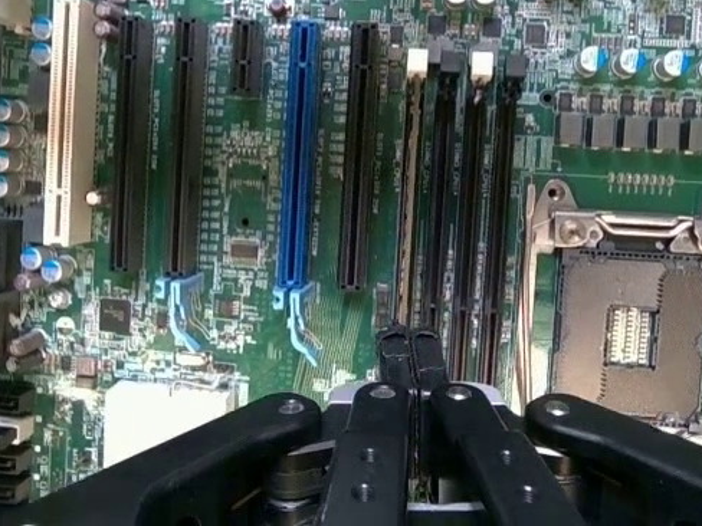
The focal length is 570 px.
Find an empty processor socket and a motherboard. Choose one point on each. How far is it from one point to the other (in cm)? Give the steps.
Empty processor socket: pixel (629, 326), depth ≈ 19.0 cm
Motherboard: pixel (249, 210), depth ≈ 20.1 cm
Difference in the image plane ≈ 13.6 cm
Depth difference = 20.1 − 19.0 = 1.1 cm
Straight-line distance = √(difference in the image plane² + depth difference²) = √(13.6² + 1.1²) = 13.6 cm
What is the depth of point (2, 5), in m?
0.190
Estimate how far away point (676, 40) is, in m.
0.187
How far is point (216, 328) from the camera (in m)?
0.203
